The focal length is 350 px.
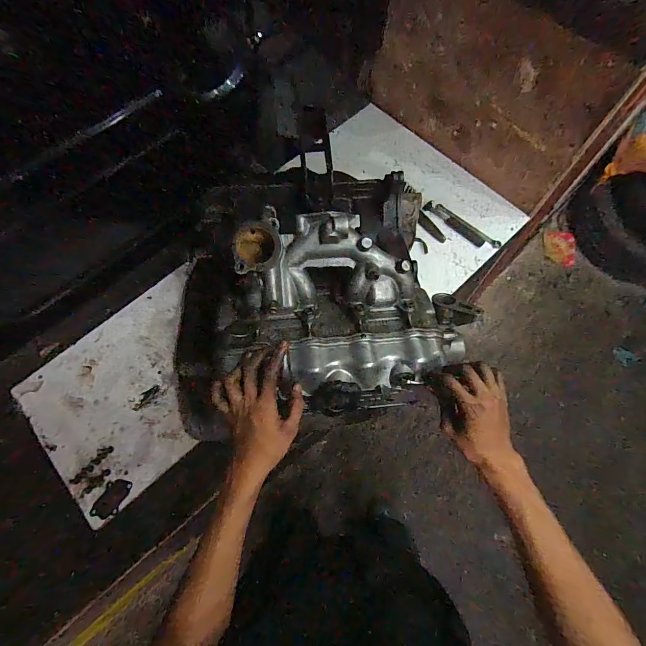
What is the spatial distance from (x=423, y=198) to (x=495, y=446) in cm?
65.6

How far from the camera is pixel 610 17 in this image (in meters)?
0.538

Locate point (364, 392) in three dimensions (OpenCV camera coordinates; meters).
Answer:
(0.056, 0.093, 0.475)

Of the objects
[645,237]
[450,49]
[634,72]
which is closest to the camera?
[634,72]

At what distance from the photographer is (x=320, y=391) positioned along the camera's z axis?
1.538 feet

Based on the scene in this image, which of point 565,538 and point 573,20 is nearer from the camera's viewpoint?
point 565,538

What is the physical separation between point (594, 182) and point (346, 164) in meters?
1.126

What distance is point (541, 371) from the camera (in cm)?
134.0

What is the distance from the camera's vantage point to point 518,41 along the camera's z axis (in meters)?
0.672

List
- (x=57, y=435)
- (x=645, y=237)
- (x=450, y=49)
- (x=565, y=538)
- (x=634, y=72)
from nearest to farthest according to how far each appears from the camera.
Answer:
(x=565, y=538) < (x=634, y=72) < (x=57, y=435) < (x=450, y=49) < (x=645, y=237)

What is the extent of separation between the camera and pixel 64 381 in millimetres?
741

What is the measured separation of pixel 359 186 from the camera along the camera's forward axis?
0.648m

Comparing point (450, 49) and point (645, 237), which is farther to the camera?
point (645, 237)

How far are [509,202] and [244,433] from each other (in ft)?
2.753

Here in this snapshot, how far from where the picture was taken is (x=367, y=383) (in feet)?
1.567

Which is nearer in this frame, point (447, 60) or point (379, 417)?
point (379, 417)

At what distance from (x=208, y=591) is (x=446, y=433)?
31.9 centimetres

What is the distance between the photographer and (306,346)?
1.557 ft

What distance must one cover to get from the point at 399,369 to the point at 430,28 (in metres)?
0.770

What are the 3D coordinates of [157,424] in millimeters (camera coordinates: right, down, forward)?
(-333, 205, 713)

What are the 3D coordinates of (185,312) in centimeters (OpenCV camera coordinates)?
(-30.0, -2.3, 77.5)

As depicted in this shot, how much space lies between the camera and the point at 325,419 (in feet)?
1.526

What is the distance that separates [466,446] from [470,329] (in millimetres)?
1120
